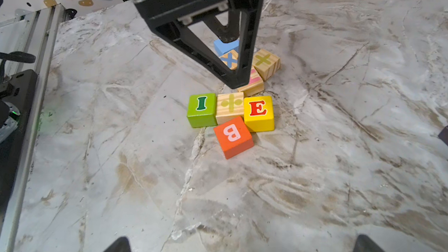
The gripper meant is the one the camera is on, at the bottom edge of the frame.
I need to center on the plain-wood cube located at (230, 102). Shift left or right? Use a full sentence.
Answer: To center on the plain-wood cube located at (230, 102), the arm must translate left.
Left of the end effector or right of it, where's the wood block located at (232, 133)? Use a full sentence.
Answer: With respect to the fingers, the wood block located at (232, 133) is located on the left.
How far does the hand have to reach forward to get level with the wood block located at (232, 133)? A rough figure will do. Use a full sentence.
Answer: The along-axis distance from the fingertips to the wood block located at (232, 133) works out to 133 millimeters.
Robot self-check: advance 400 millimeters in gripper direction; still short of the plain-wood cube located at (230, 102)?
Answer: No
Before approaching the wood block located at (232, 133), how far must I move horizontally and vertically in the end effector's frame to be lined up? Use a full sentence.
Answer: The alignment correction needed for the wood block located at (232, 133) in the gripper's frame is 12 millimeters left and 31 millimeters down.
